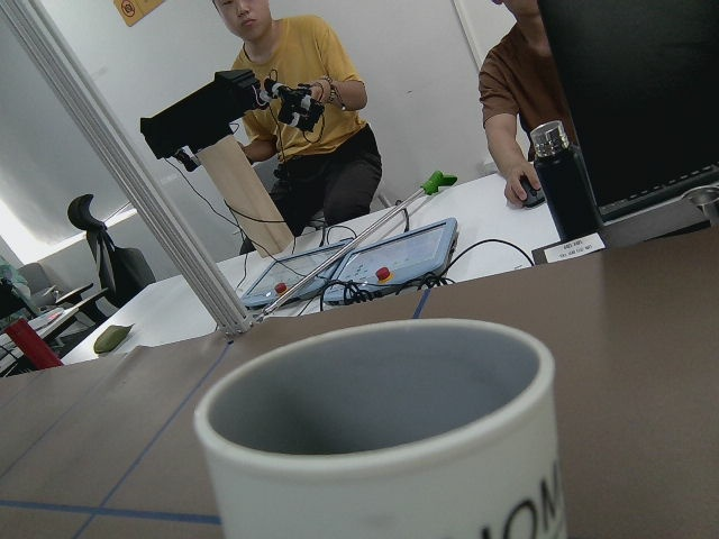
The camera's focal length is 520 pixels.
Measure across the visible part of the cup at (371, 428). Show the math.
Actual size ≈ 7.9 cm
Endpoints: (196, 428), (555, 428)
Size in the image = 555 − 196 = 359 px
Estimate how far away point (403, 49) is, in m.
2.502
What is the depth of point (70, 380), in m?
1.253
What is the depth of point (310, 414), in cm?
16.0
